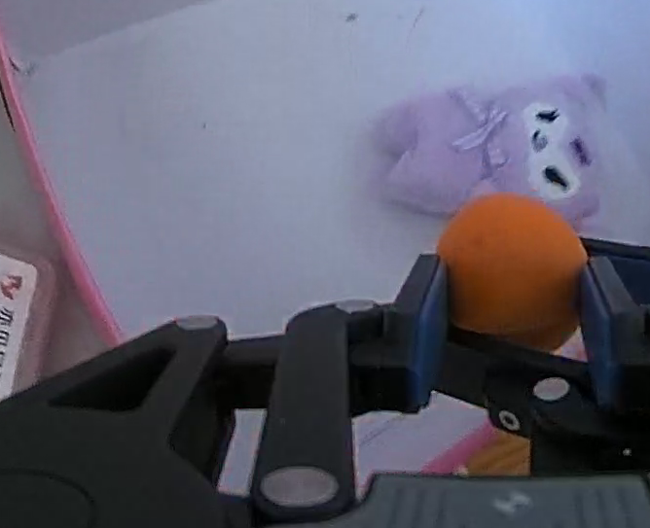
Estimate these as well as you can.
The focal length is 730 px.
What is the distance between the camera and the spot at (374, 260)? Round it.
0.31 m.
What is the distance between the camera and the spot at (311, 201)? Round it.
0.31 m.
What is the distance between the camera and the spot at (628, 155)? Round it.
0.36 m.
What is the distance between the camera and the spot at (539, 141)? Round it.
0.30 m.
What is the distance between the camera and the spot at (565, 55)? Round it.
0.37 m.
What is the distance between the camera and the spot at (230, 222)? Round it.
0.29 m.
